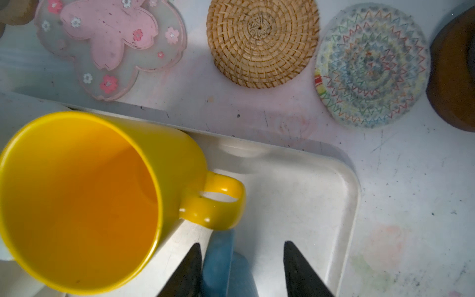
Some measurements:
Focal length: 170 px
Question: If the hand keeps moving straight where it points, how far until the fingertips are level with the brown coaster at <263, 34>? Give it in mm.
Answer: 134 millimetres.

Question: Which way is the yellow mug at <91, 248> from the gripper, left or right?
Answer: Left, I think.

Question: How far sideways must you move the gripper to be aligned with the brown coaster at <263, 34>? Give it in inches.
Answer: 0.8 inches right, roughly.

